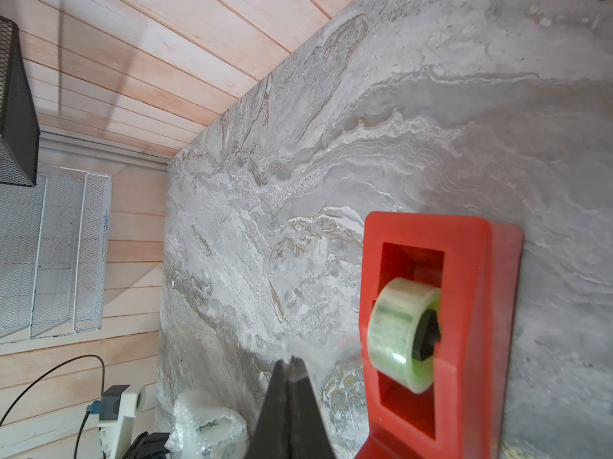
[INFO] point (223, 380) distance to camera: 411 mm
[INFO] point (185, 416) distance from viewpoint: 328 mm
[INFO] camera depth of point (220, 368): 421 mm
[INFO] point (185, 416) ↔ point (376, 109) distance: 396 mm
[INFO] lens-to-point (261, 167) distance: 361 mm
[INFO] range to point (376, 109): 229 mm
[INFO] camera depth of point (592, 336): 135 mm
